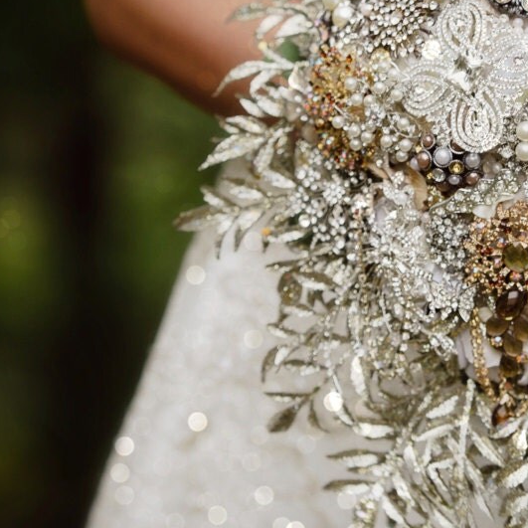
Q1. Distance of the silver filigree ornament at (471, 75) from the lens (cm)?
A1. Approx. 63.2 cm

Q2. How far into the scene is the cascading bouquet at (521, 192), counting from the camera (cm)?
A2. Approx. 63.2 cm

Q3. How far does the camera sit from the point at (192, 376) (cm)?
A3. Approx. 86.3 cm

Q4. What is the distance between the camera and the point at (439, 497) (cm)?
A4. Approx. 66.3 cm

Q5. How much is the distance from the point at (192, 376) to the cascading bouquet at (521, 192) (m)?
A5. Approx. 0.321 m

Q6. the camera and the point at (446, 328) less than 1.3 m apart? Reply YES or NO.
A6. YES

